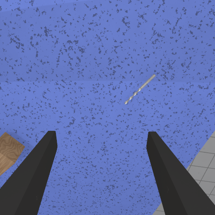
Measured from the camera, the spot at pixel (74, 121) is 28.4 cm away.
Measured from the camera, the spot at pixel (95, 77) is 25.5 cm away.
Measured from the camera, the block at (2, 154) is 26.1 cm away.
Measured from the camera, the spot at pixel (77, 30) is 22.9 cm away.
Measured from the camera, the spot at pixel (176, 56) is 24.5 cm away.
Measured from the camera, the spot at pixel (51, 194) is 35.2 cm away.
